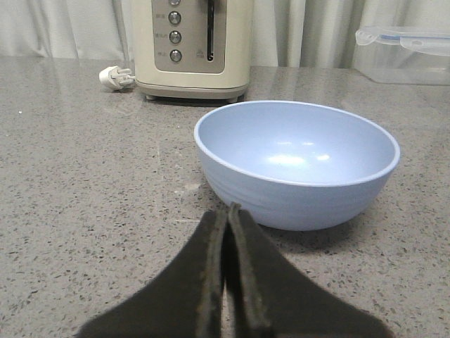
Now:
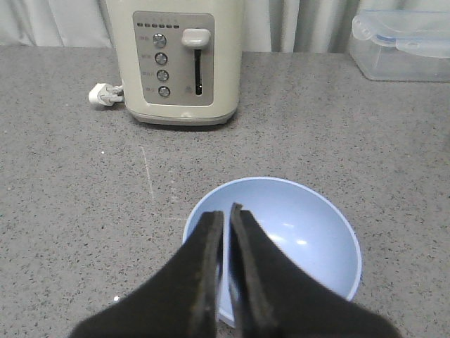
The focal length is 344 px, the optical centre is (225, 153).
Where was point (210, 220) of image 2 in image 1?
on the gripper
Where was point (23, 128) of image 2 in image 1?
[29, 99]
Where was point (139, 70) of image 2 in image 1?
[152, 32]
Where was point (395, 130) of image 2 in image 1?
[411, 111]
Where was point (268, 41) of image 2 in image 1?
[275, 56]
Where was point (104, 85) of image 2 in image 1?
[115, 67]
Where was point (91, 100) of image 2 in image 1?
[101, 79]
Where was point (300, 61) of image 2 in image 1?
[307, 72]
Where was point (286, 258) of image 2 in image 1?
on the gripper
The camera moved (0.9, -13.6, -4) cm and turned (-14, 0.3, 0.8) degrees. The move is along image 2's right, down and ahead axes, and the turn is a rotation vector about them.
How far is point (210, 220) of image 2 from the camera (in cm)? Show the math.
Match in image 1: it moves with the camera, so can't triangulate
Depth ≈ 10.6 cm
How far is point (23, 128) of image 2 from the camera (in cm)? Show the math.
Match in image 1: (29, 99)
Lens distortion: small
With the camera's turn undone = (29, 99) rotated by (14, -0.3, -0.8) degrees = (11, 10)
Shift in y = 10 - 128 = -118 px
Pixels from centre = 10 - 153 = -143 px
Depth = (focal length × move down - pixels from centre × move ahead) / shift = (344 × (-13.6) - (-143) × (-4)) / (-118) = (-4678.4 - 572) / (-118) = -5250.4 / (-118) = 44.5 cm
